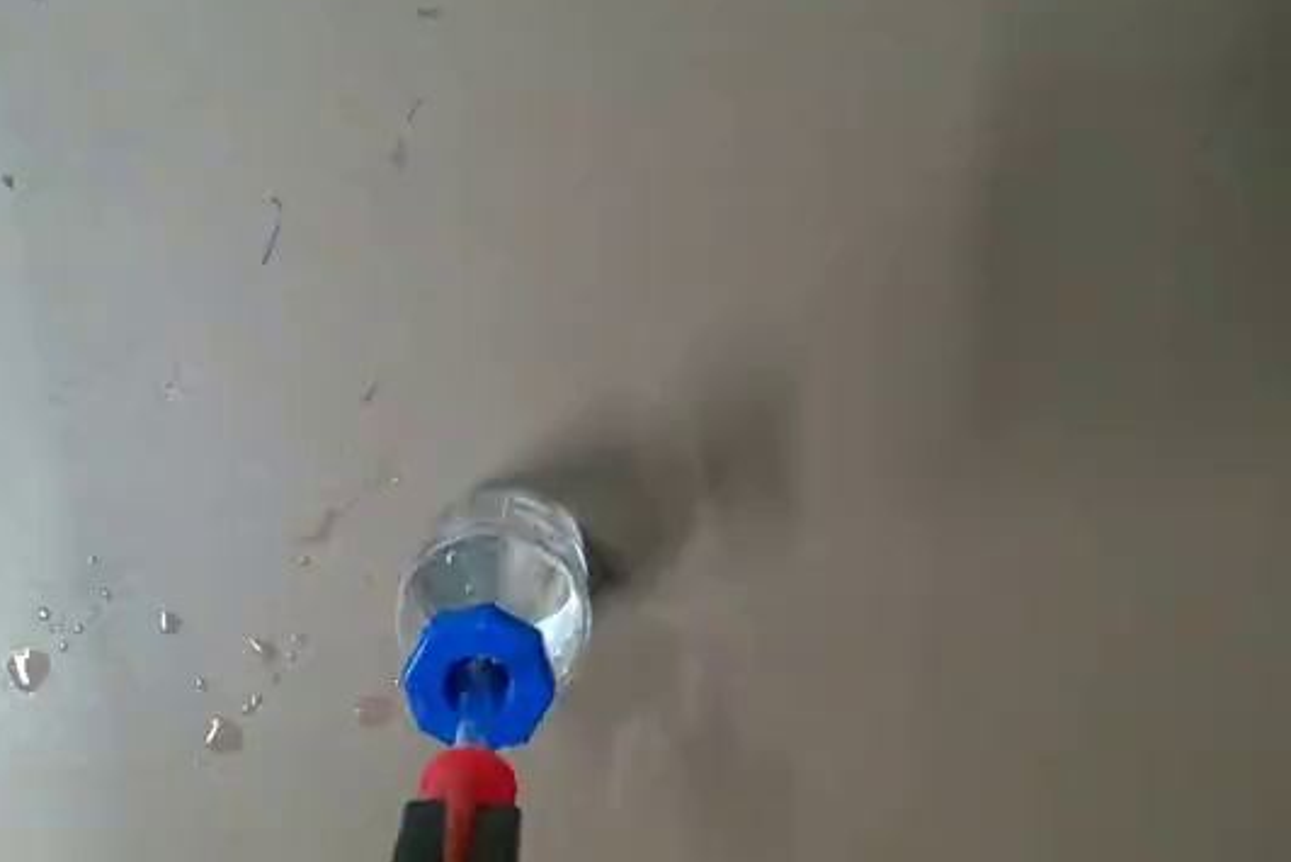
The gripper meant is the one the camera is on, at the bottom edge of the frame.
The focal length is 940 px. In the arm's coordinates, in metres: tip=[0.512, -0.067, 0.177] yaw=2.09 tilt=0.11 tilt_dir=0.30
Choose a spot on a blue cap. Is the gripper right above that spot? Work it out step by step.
Blue cap: pixel (471, 676)
Where the gripper would land: (490, 680)
Error right in the image ≈ -0.005 m
Error up in the image ≈ 0.001 m
Image right, in the arm's axes = (cos(yaw), sin(yaw)) = (cos(2.09), sin(2.09)) = (-0.496, 0.868)
Image up, in the arm's axes = (-sin(yaw), cos(yaw)) = (-0.868, -0.496)
Move = error right * image right + error up * image up = -0.005 * (-0.496, 0.868) + 0.001 * (-0.868, -0.496) = (0.002, -0.005) m
New position = tip + move = (0.512, -0.067) + (0.002, -0.005) = (0.514, -0.072) m
Distance to move = sqrt(0.002^2 + (-0.005)^2) = 0.005 m
Lined up (within 0.02 m)? 0.005 < 0.02, so yes
